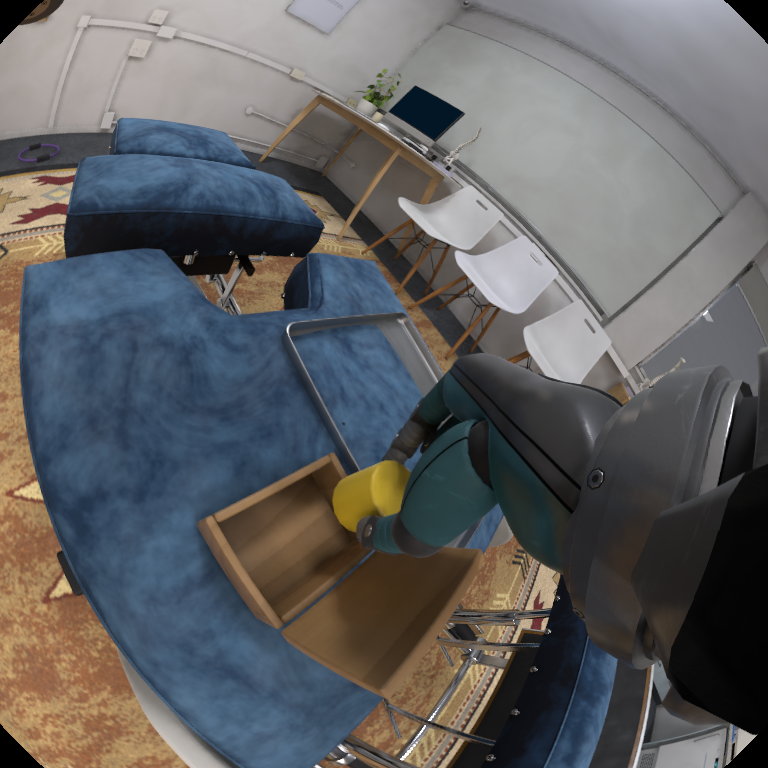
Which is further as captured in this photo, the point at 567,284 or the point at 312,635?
the point at 567,284

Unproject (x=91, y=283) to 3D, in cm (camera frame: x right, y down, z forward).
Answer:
(-25.1, -8.6, 17.0)

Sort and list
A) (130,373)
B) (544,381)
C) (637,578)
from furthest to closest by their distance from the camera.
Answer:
(130,373) > (544,381) > (637,578)

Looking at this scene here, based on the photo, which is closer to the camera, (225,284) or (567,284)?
(225,284)

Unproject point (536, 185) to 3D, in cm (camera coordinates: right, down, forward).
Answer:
(103.4, -134.6, 161.7)

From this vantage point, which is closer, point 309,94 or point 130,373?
point 130,373

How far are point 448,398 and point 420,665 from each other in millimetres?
937

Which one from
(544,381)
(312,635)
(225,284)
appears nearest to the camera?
(544,381)

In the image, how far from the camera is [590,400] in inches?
2.45

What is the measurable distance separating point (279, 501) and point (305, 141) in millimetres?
3161

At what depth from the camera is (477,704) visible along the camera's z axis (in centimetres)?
58.4

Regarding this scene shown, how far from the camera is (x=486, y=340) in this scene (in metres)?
2.190

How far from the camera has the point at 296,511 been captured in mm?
218

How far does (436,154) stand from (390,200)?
0.577m

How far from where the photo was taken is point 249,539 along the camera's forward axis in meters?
0.182

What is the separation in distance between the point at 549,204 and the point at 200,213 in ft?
6.868

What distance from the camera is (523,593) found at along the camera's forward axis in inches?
39.97

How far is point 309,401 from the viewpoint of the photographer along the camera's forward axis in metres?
0.278

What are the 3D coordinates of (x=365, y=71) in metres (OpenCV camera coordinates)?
(-0.165, -2.780, 1.740)

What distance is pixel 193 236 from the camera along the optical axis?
14.23 inches

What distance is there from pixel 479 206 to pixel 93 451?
223.3cm

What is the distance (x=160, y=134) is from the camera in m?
0.349

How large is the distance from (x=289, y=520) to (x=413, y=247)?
247.3cm
